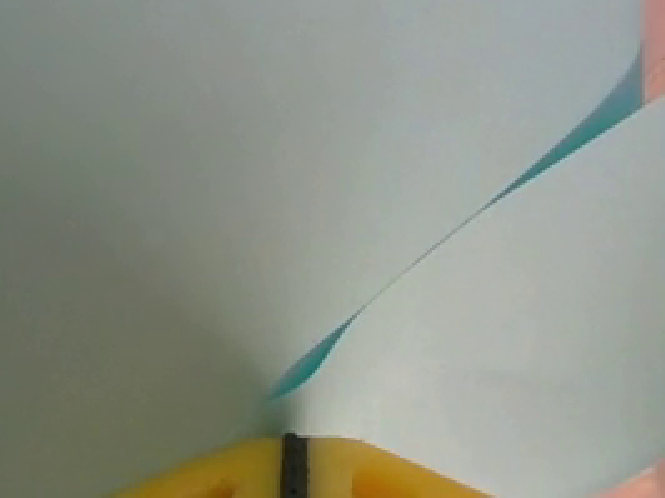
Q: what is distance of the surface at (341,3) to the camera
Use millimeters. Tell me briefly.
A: Along the camera's viewing axis, the surface at (341,3) is 76 mm out.
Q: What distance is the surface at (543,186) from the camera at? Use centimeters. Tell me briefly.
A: Measured from the camera, the surface at (543,186) is 11.6 cm away.
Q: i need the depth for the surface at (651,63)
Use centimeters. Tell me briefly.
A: The surface at (651,63) is at a depth of 12.7 cm.
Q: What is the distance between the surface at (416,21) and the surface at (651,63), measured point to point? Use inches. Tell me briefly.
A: The surface at (416,21) and the surface at (651,63) sit about 2.1 in from each other.
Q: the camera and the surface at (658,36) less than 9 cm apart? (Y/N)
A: N
